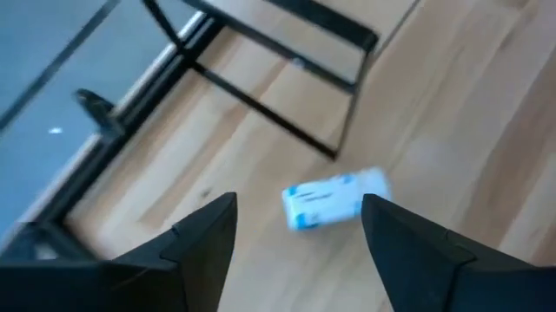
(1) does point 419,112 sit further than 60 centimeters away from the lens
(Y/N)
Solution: N.
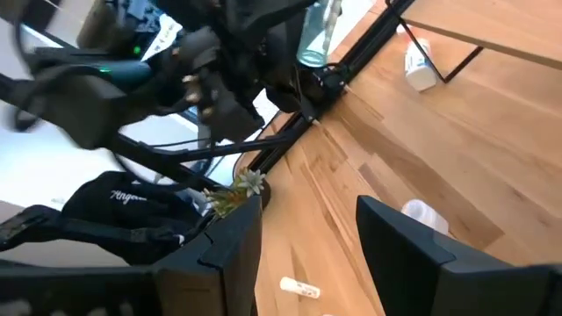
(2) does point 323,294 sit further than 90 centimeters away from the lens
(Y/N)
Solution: N.
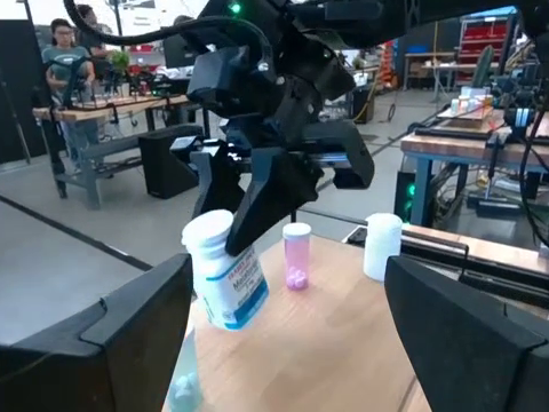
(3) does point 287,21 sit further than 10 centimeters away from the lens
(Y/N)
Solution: Y.
